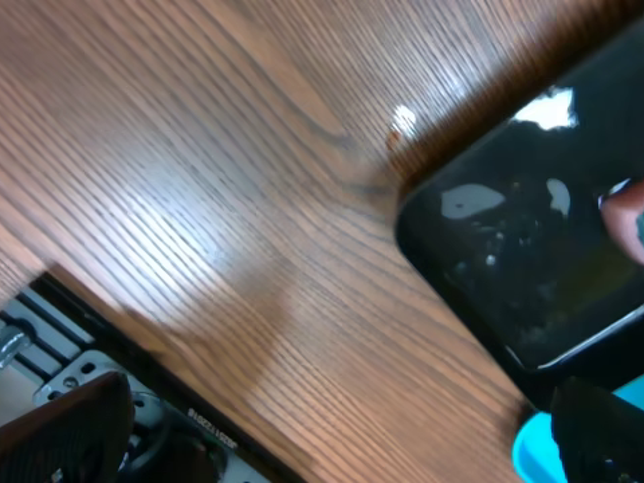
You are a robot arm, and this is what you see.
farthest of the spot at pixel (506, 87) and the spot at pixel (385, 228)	the spot at pixel (385, 228)
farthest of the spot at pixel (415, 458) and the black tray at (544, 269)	the spot at pixel (415, 458)
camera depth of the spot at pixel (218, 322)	30 cm
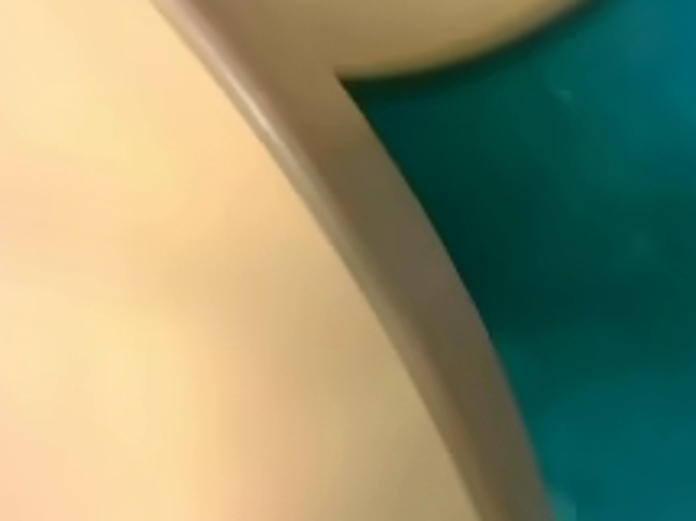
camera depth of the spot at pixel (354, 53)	24 cm
